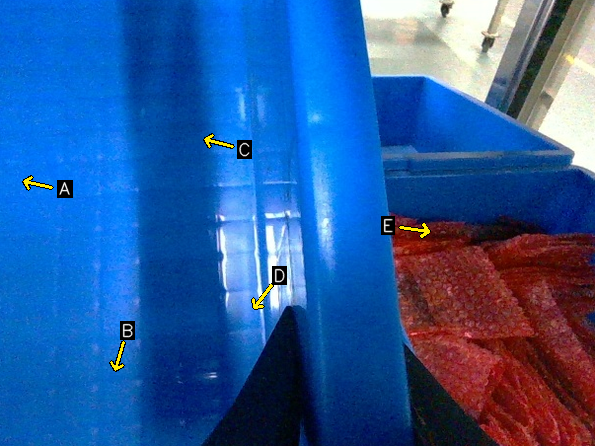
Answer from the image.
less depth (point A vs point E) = point A
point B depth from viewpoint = 19.7 cm
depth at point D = 21.6 cm
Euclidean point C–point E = 34.6 cm
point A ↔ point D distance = 14.4 cm
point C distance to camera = 22.5 cm
